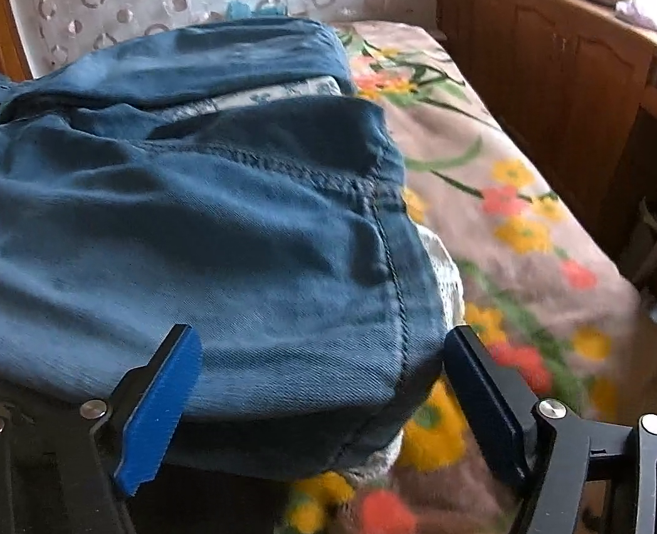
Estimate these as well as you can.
The camera is separated from the surface at (189, 364) by 3.8in.
The distance from the surface at (148, 5) to the surface at (637, 106) is 82.5in.
Along the camera's viewing axis, the surface at (148, 5) is 58.6in out.
The distance from the surface at (458, 141) to the surface at (189, 364) is 25.4in.
The camera sees the surface at (541, 8) at a depth of 38.3in.
In camera coordinates, the surface at (637, 106) has a depth of 29.0in.
